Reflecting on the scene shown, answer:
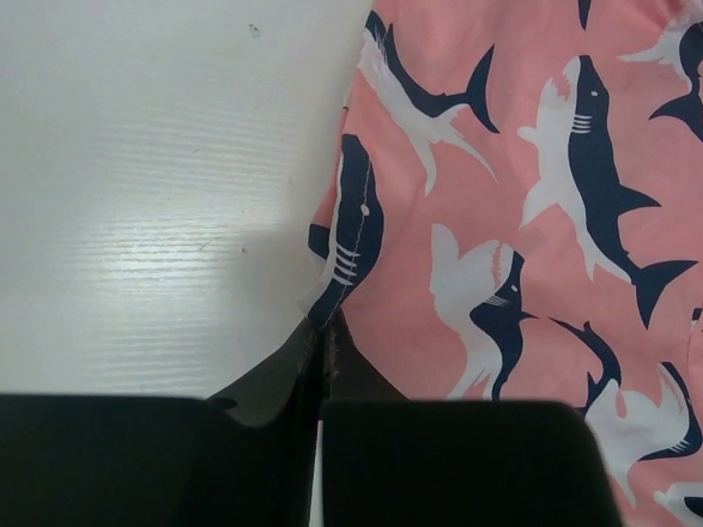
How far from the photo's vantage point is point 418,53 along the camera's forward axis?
0.25 meters

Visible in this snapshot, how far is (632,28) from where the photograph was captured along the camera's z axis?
0.949ft

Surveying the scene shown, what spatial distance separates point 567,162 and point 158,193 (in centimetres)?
22.9

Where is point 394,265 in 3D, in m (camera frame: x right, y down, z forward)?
(0.021, 0.001, 0.235)

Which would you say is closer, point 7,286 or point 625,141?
point 7,286

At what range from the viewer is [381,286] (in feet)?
0.77

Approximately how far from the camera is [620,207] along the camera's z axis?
0.29 meters

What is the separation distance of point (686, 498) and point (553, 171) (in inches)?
8.23

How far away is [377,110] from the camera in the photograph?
0.768ft

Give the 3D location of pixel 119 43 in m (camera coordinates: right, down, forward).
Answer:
(-0.116, -0.110, 0.232)

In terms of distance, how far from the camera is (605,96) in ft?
0.93

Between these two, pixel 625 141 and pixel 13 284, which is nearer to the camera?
pixel 13 284

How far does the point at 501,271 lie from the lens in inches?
10.21

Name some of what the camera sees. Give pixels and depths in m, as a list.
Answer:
- fabric [535, 187]: 0.270 m

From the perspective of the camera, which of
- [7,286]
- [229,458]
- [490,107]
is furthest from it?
[490,107]

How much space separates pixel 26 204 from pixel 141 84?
81 mm

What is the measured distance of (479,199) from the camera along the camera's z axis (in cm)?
25.6

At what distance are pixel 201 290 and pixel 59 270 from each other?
0.223 ft
